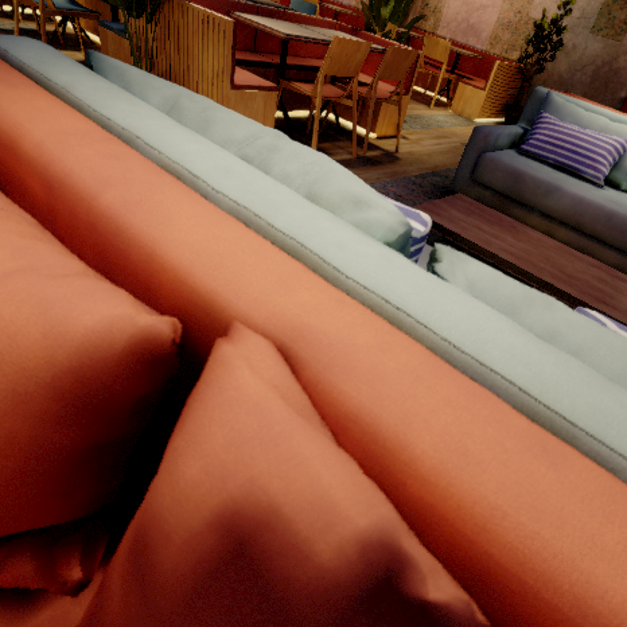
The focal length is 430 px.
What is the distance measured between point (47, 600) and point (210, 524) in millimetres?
455

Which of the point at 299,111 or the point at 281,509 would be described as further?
the point at 299,111

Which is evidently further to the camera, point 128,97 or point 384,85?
point 384,85

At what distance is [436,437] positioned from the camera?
0.37m

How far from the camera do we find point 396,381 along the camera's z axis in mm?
414

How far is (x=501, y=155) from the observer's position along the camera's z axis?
127 inches

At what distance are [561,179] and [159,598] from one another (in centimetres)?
350

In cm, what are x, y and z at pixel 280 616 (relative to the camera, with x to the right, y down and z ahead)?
(-2, 18, 24)

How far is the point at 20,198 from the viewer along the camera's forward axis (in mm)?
797

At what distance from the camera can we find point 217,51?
317cm

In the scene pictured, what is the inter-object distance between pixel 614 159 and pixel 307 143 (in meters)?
2.46

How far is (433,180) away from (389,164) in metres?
0.44

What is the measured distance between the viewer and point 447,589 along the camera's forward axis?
31 cm

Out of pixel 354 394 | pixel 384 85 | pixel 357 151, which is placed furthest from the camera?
pixel 384 85

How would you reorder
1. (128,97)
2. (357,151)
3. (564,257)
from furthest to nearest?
(357,151) → (564,257) → (128,97)

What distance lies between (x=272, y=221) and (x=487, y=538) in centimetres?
51

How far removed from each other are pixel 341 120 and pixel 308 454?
17.0ft

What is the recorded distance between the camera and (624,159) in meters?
3.09

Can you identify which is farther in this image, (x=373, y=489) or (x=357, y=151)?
(x=357, y=151)

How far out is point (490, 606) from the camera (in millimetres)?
336

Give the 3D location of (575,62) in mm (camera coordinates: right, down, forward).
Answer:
(4066, -3839, 6740)

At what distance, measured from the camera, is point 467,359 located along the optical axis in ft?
1.61

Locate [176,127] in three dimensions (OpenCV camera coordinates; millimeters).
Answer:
(-255, -350, 888)
